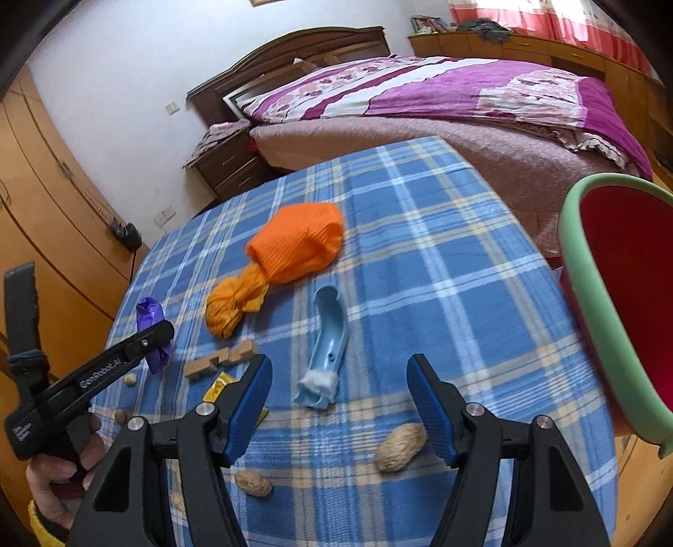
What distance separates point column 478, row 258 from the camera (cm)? Around 16.5 centimeters.
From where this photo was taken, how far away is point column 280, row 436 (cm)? The camera is 13.9 centimeters from point column 280, row 436.
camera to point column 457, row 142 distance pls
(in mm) Depth: 519 millimeters.
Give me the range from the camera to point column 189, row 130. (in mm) Roughly 1371 millimeters.
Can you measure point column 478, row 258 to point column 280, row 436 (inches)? Close to 7.0 inches.
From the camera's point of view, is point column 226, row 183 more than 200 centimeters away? no
